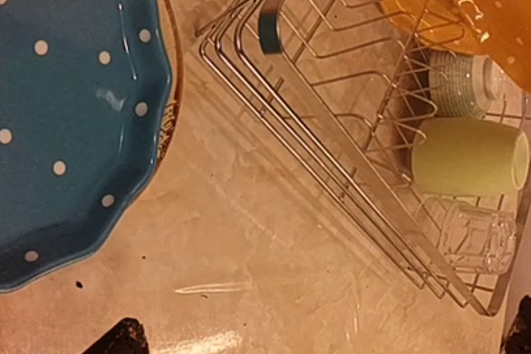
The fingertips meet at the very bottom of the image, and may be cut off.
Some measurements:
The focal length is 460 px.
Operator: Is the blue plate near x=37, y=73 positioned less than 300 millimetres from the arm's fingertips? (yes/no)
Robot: Yes.
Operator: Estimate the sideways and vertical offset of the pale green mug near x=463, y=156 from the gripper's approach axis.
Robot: 13.4 centimetres to the right; 13.1 centimetres down.
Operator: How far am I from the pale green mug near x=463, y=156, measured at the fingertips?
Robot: 34.9 centimetres.
